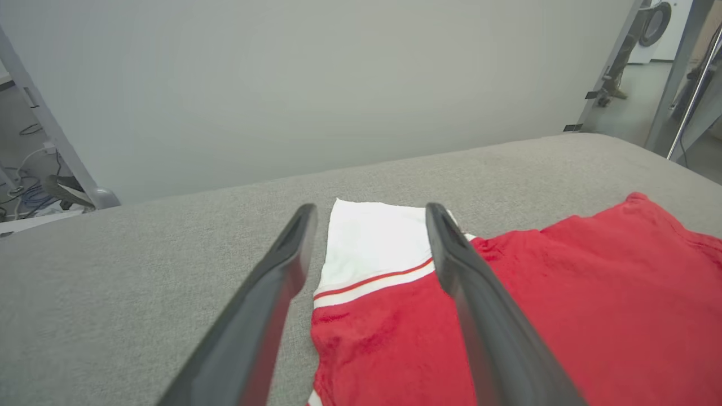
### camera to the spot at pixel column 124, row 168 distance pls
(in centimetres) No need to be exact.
54cm

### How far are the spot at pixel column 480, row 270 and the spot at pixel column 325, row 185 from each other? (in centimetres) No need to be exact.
31cm

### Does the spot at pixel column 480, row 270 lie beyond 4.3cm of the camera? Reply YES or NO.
YES

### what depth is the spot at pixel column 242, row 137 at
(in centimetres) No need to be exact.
56cm

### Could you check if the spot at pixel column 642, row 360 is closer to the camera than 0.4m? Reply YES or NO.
YES

